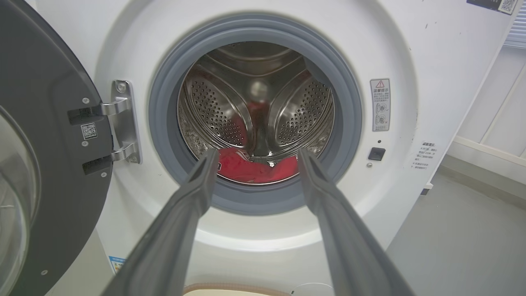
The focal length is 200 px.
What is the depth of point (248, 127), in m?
0.750
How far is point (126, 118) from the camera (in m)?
0.323
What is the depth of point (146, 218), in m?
0.394
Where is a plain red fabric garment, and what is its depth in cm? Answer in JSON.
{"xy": [238, 169], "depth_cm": 58.8}
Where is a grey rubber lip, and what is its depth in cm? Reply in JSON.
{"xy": [274, 198], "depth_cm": 40.7}
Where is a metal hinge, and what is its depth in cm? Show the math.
Location: (117, 109)
Edges: (111, 88), (121, 159)
Apparent size = sqrt((121 - 111)**2 + (159 - 88)**2) = 72 px
Physical size ~ 11.3 cm
Distance = focal length * physical size / apparent size = 200 * 11.3 / 72 = 31.4 cm
